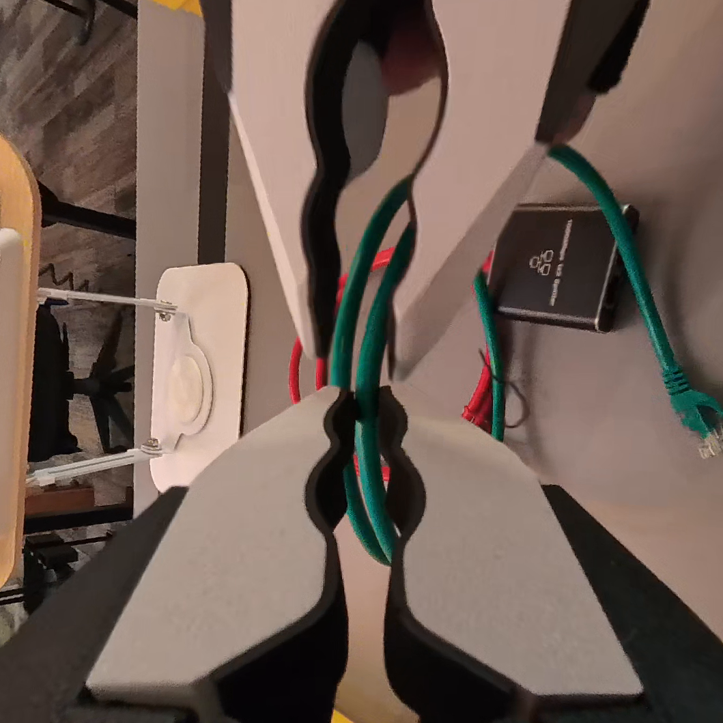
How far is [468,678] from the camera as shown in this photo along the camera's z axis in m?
0.060

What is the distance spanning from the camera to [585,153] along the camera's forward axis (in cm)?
27.2

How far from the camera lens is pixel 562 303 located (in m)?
0.249

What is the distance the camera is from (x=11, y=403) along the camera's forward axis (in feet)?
1.232

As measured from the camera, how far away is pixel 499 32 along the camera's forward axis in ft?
0.356

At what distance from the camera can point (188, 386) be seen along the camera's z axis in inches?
20.25

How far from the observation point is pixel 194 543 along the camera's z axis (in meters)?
0.080
